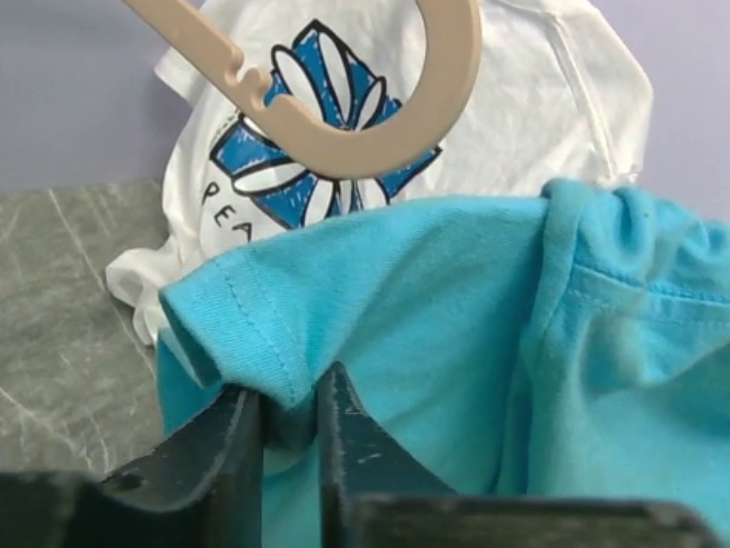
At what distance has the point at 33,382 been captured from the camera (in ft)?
1.552

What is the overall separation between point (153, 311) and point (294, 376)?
0.482 meters

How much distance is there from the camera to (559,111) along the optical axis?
0.514 m

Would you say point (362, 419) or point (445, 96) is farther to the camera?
point (445, 96)

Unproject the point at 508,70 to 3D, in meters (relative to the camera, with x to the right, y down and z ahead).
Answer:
(0.123, -0.175, 0.535)

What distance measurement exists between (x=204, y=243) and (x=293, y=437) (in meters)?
0.556

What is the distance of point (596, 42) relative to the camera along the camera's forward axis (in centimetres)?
49.9

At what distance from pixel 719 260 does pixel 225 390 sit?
0.131 m

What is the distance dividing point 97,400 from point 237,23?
0.411m

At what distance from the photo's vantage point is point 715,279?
0.162 m

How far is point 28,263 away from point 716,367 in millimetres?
581

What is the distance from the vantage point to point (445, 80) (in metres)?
0.205

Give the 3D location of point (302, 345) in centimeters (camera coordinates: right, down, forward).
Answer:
(-1.4, 1.6, 13.5)

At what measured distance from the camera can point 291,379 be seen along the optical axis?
126 mm

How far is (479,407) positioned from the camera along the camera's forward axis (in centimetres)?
17.3

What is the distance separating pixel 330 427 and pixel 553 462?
9.4cm

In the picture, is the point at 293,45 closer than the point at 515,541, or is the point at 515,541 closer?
the point at 515,541

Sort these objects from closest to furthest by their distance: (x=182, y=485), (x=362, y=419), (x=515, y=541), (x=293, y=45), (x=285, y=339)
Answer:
(x=515, y=541) → (x=182, y=485) → (x=362, y=419) → (x=285, y=339) → (x=293, y=45)

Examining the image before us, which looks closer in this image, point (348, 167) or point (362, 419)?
point (362, 419)

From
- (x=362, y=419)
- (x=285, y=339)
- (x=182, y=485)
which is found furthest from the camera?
(x=285, y=339)

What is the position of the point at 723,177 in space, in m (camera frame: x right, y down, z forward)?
(0.398, -0.107, 0.703)

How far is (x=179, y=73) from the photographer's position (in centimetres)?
66.5

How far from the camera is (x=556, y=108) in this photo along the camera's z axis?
51.6 centimetres
